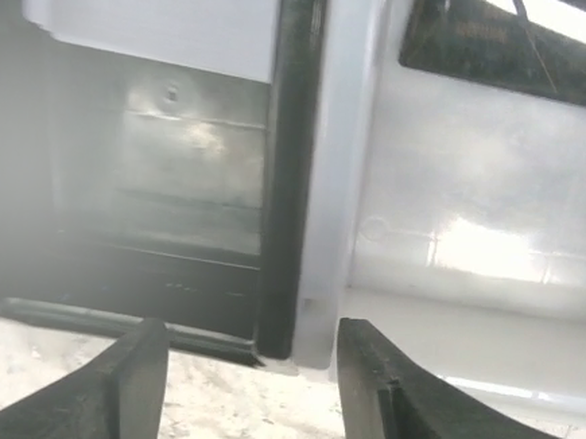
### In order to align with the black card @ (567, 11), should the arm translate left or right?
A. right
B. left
A

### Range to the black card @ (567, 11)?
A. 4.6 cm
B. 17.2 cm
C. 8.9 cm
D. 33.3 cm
B

